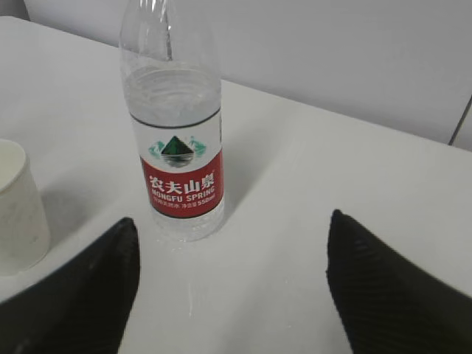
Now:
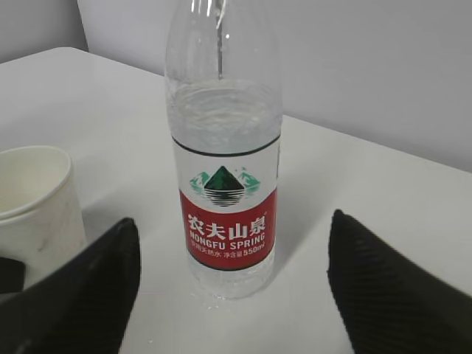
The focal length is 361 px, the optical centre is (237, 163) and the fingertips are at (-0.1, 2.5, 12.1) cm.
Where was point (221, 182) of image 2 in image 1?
[174, 148]
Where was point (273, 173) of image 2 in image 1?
[217, 139]
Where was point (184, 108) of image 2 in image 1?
[139, 88]
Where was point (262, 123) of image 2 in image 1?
[205, 99]
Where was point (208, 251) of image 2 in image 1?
[168, 204]
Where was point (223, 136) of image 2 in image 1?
[174, 111]
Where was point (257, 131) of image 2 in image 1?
[201, 106]
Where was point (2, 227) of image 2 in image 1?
out of view
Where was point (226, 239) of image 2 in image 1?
[183, 193]
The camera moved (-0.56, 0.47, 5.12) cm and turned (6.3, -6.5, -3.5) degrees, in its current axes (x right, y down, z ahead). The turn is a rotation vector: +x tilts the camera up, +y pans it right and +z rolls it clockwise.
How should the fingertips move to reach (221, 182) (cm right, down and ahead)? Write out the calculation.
Same point in image 1: (174, 148)
Lens distortion: small
With the camera's turn undone = (174, 148) rotated by (-6.3, 6.5, 3.5) degrees = (215, 185)
Disparity in x = 215 − 221 = -6 px, too small to triangulate
Depth ≈ 19.3 cm
Right of the camera = (x − centre x) × depth / focal length = (221 − 237) × 19.3 / 361 = -0.9 cm
Down from the camera = (y − centre y) × depth / focal length = (182 − 163) × 19.3 / 361 = 1.0 cm
Offset = (right, down, depth) − fingertips = (-0.9, 1.0, 19.3) − (-0.1, 2.5, 12.1) = (-0.8, -1.5, 7.2) cm
Between the fingers? no
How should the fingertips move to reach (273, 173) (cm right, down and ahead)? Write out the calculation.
Same point in image 1: (217, 139)
Lens distortion: small, but there's too little parallax to triangulate reliably
Depth ≈ 20.7 cm
Right of the camera = (x − centre x) × depth / focal length = (273 − 237) × 20.7 / 361 = 2.1 cm
Down from the camera = (y − centre y) × depth / focal length = (173 − 163) × 20.7 / 361 = 0.6 cm
Offset = (right, down, depth) − fingertips = (2.1, 0.6, 20.7) − (-0.1, 2.5, 12.1) = (2.2, -1.9, 8.6) cm
Between the fingers? no
